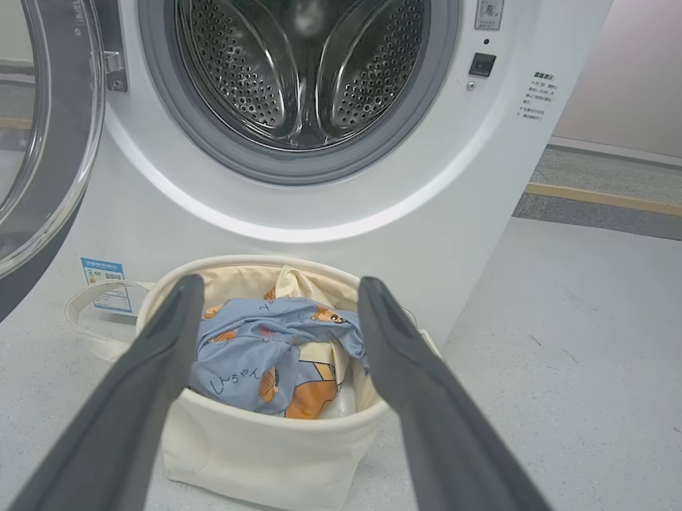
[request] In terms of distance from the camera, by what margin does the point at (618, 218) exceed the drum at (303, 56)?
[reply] 0.576 metres
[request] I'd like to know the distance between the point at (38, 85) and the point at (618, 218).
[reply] 1.543 metres
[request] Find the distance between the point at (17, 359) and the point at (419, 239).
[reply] 0.674 metres
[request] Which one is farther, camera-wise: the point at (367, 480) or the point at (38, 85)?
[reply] the point at (367, 480)
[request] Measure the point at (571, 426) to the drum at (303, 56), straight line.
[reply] 0.822 metres
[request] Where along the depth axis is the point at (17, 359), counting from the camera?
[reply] 0.588 metres
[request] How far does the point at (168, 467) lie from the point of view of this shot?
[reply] 0.464 metres
